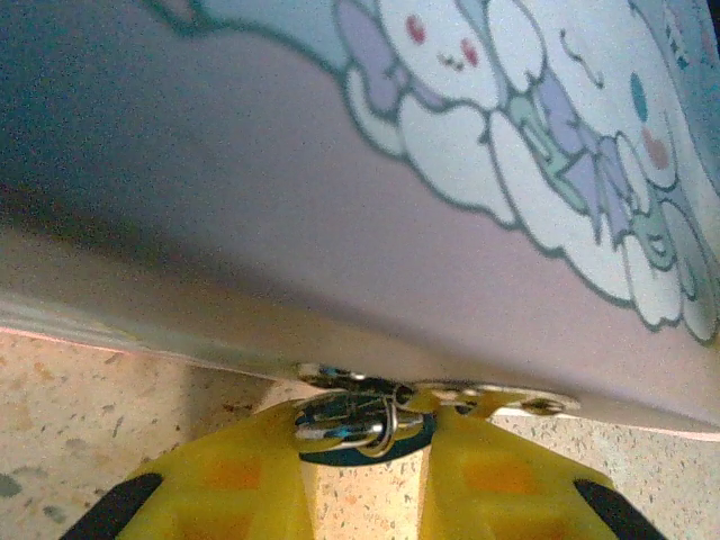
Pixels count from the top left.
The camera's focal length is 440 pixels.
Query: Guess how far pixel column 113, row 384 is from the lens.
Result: 0.082 m
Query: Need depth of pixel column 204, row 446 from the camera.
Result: 0.072 m
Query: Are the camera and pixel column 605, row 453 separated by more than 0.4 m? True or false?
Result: false
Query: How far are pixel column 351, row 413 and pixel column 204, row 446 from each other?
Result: 0.025 m
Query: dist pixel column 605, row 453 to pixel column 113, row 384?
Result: 0.201 m
